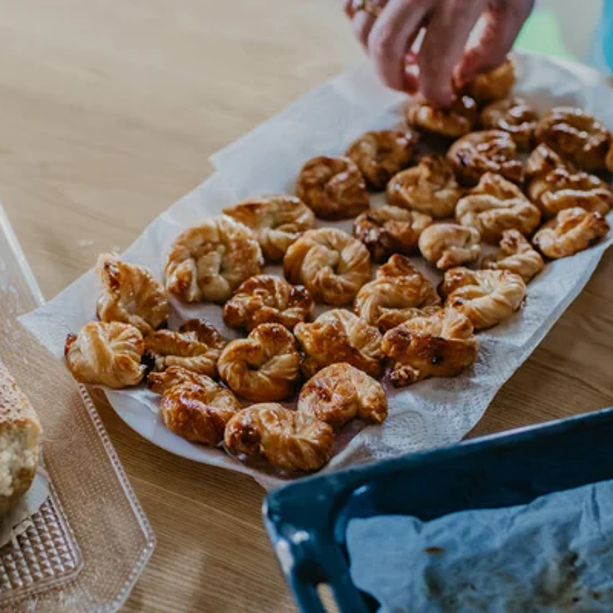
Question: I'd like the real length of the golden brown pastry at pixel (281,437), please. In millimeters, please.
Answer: 62 millimeters

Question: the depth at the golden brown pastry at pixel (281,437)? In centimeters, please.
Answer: 83.2 centimeters

